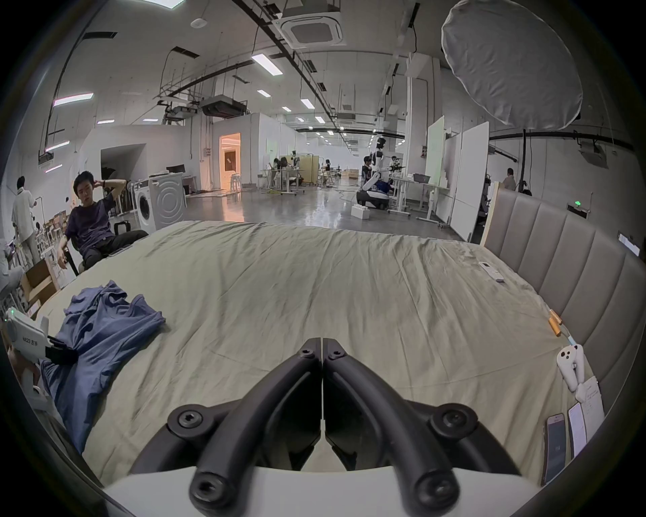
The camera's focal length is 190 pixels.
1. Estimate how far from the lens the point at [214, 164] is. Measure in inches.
242.2 in, roughly.
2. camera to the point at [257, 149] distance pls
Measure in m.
5.886 m, roughly.
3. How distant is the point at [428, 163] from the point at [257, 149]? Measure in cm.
I'd say 557.7 cm.
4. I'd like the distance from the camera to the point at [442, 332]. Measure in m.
0.339 m or so.
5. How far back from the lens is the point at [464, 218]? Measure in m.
That's 2.302 m.
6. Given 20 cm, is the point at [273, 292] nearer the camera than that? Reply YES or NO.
NO
